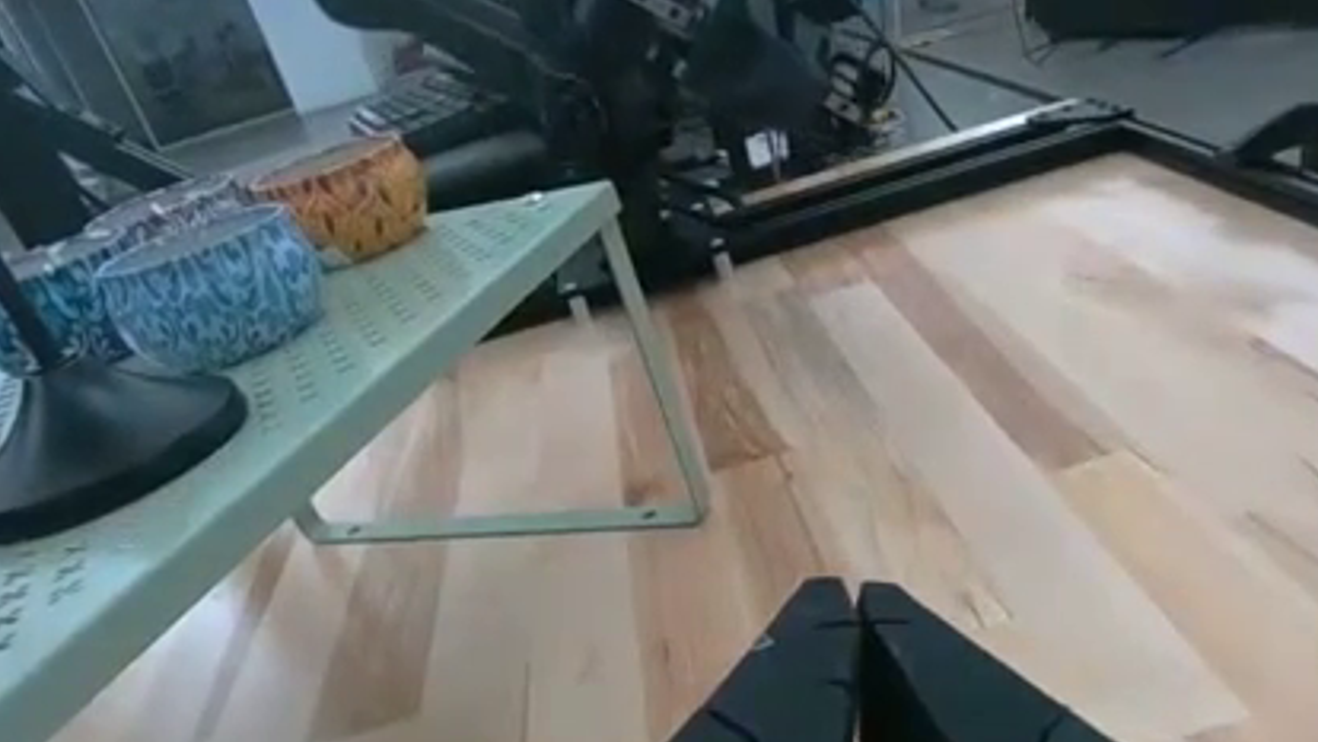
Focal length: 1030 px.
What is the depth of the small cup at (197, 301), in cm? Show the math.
True size ≈ 6.1 cm
Edges: (117, 330), (315, 259)
Size in pixels = √((315 - 117)² + (330 - 259)²) = 210 px
Distance from the camera = focal length · true size / size in pixels = 1030 · 6.1 / 210 = 29.9 cm
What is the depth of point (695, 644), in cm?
38.1
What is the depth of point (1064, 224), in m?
0.66
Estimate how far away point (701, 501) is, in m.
0.46
